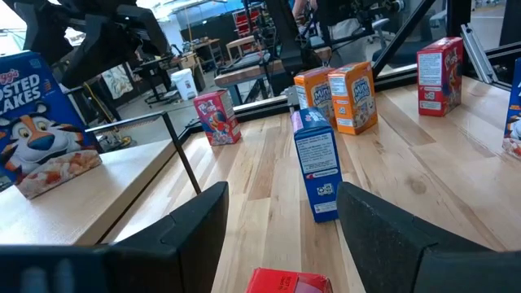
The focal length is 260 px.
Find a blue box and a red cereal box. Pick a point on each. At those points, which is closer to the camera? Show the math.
Blue box: pixel (313, 134), depth ≈ 27.4 cm
Red cereal box: pixel (270, 281), depth ≈ 12.2 cm
Depths: 12.2 < 27.4
Answer: red cereal box
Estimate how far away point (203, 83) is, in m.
4.736
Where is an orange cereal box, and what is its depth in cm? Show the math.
Location: (352, 84)
Opposite edges: (348, 64), (358, 133)
Size in the image = √((358 − 348)² + (133 − 64)²) = 70 px
Real size ≈ 12.8 cm
Depth = focal length × real size / size in the image = 260 × 12.8 / 70 = 47.5 cm
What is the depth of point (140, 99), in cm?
457.4
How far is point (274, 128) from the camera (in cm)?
65.4
